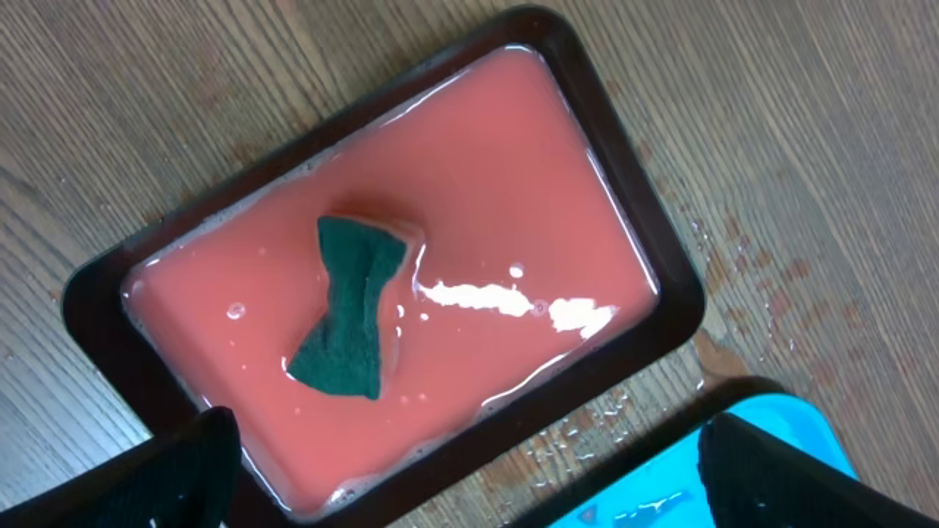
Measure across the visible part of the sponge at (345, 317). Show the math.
True size ≈ 8.8 cm
Edges: (331, 394), (362, 224)
Size in the image = √((362 - 331)² + (394 - 224)²) = 173 px
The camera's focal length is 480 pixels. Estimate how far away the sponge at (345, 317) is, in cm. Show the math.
Distance from the camera = focal length · true size / size in the image = 480 · 8.8 / 173 = 24.4 cm
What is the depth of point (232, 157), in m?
0.250
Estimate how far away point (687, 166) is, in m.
0.278
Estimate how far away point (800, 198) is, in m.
0.289
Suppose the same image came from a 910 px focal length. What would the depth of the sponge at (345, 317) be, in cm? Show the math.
Distance from the camera = focal length · true size / size in the image = 910 · 8.8 / 173 = 46.3 cm
